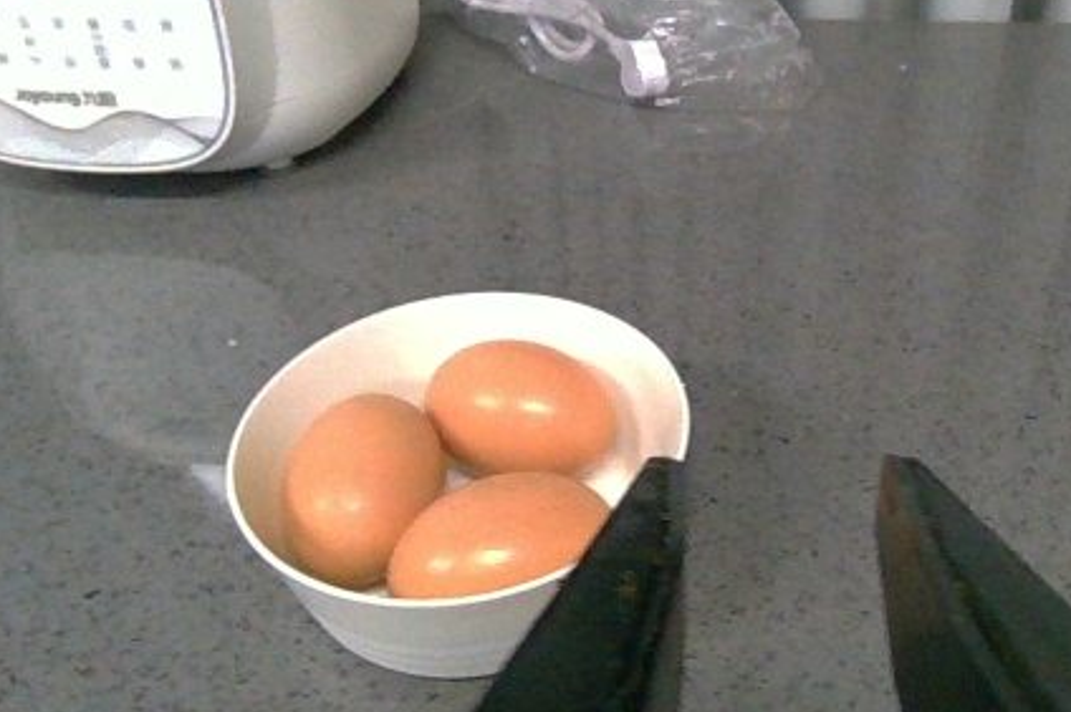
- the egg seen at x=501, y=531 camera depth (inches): 9
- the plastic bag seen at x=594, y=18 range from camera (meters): 0.57
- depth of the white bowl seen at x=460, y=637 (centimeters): 23
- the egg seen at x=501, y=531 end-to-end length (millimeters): 53
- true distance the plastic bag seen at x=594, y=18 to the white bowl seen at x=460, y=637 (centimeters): 41
